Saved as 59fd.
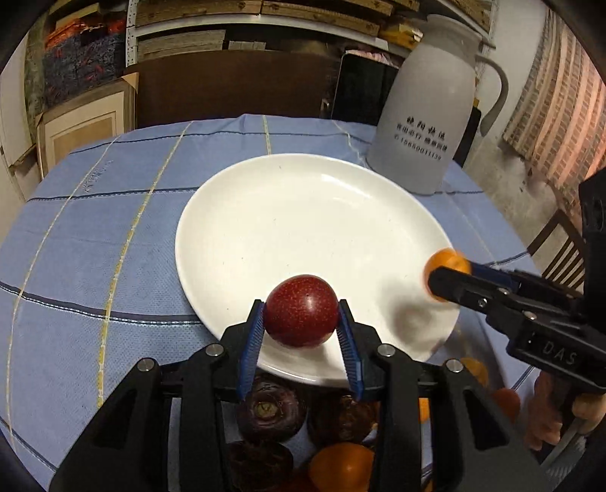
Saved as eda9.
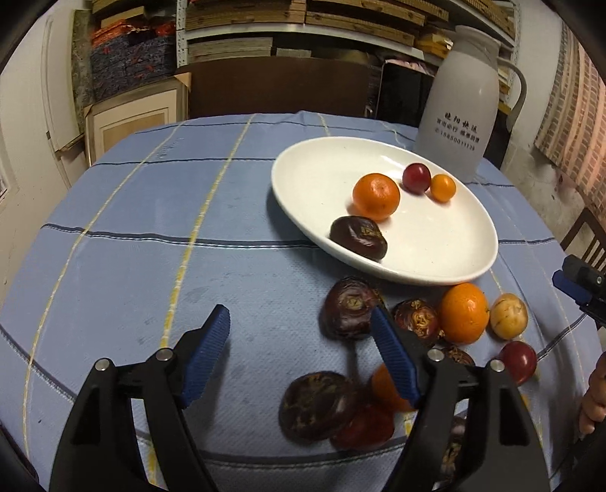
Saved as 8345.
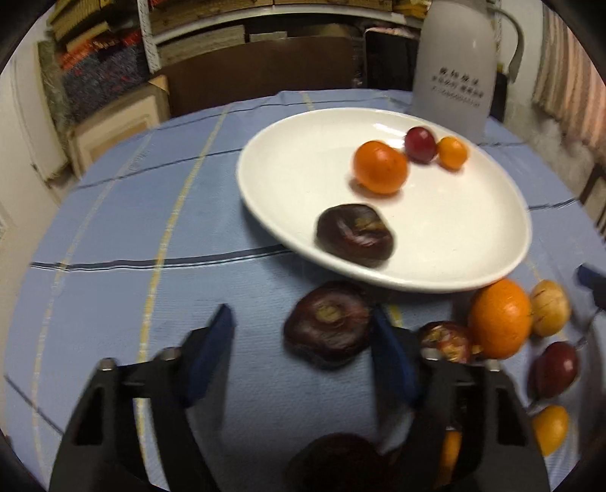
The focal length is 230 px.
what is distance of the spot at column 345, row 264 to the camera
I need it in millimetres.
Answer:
about 102 mm
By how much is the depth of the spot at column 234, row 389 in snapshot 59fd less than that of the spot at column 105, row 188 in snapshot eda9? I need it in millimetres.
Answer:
184 mm
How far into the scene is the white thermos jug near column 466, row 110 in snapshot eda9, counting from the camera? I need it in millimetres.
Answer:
about 252 mm
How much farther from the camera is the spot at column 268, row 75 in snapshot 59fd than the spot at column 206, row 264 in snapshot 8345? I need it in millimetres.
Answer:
618 mm
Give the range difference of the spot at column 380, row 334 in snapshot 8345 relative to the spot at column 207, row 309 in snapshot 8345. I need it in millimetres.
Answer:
about -40 mm
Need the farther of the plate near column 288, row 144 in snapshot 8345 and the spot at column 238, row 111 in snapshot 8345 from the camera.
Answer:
the spot at column 238, row 111 in snapshot 8345
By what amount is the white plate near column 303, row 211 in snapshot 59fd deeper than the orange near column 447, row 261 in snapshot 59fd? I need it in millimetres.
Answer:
about 116 mm
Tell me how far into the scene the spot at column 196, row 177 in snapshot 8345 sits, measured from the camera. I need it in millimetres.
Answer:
about 228 mm
